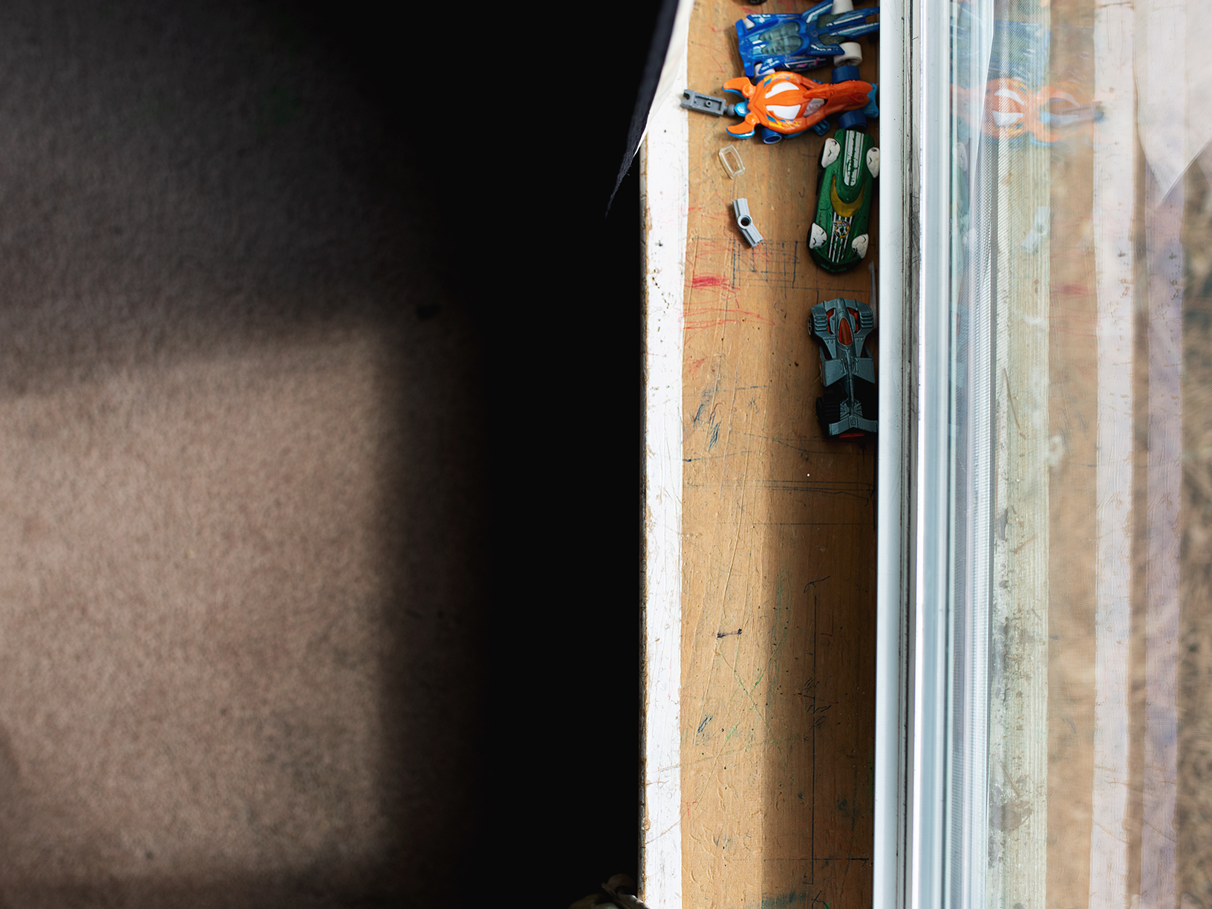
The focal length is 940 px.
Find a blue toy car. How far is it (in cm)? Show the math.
Pixel: (803, 38)
Edges: (738, 50), (876, 24)
Size in pixels = sqrt((876 - 738)^2 + (50 - 24)^2) = 140 px
Actual size: about 6.9 cm
Depth = focal length * actual size / size in pixels = 940 * 6.9 / 140 = 46.3 cm
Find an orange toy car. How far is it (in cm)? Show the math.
Pixel: (793, 102)
Edges: (735, 109), (872, 93)
Size in pixels = sqrt((872 - 735)^2 + (109 - 93)^2) = 138 px
Actual size: about 6.7 cm
Depth = focal length * actual size / size in pixels = 940 * 6.7 / 138 = 45.6 cm
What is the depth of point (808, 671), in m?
0.448
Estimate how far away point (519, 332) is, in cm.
63.1
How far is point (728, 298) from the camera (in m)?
0.452
